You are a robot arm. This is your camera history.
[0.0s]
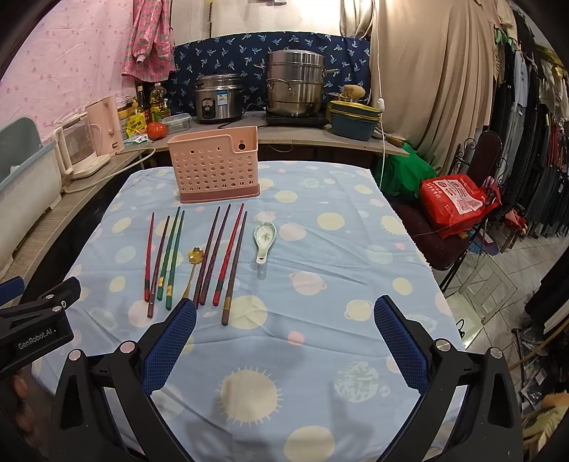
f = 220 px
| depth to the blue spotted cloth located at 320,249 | 35.6 cm |
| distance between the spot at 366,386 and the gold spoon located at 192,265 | 29.8 cm |
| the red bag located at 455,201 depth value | 79.4 cm |
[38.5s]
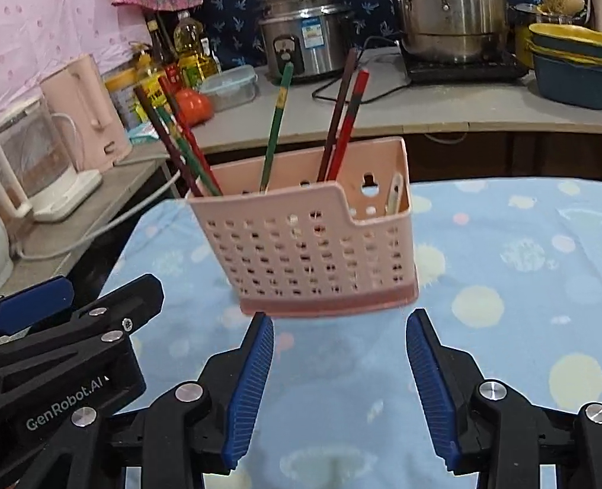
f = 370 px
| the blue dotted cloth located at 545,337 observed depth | 26.5 cm |
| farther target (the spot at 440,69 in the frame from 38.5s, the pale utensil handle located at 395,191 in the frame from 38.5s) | The spot at 440,69 in the frame from 38.5s |
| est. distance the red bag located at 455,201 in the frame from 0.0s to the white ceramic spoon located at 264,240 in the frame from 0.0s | 94.7 cm |
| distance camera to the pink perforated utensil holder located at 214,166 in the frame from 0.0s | 41.6 cm |
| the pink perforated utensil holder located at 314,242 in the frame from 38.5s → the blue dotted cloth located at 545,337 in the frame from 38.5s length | 22.3 cm |
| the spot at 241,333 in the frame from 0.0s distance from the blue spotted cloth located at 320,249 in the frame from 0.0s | 18.4 cm |
